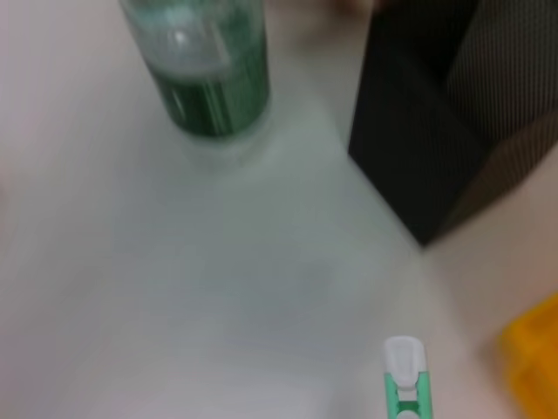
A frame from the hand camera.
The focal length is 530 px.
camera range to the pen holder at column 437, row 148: 22.7 cm.
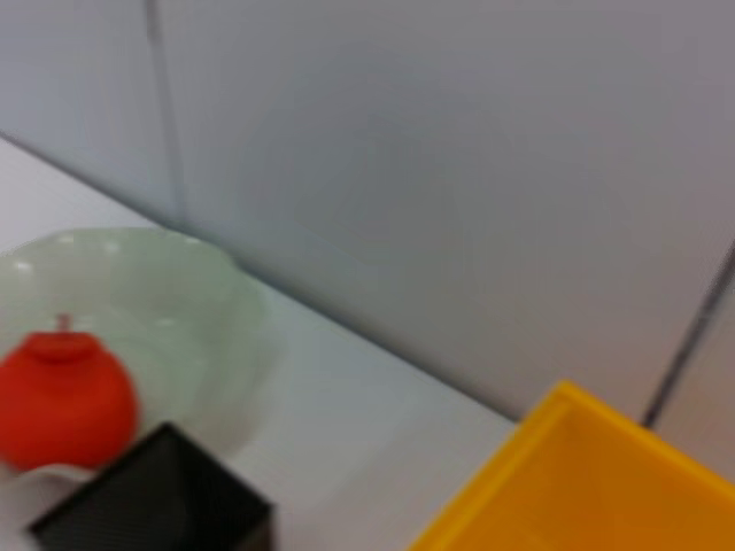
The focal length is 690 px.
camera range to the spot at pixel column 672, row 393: 40.3 cm.
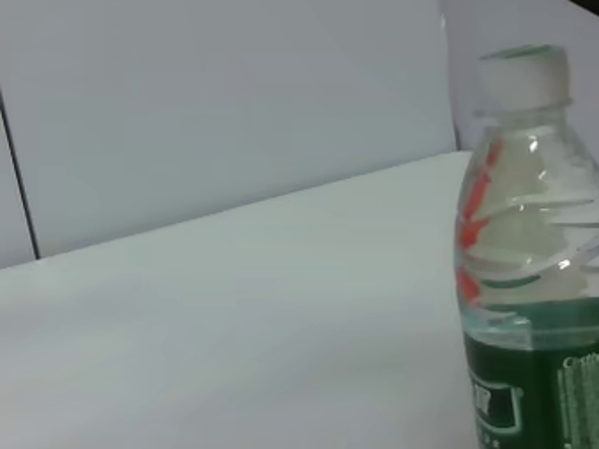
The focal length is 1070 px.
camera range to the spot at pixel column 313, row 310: 67.8 cm.
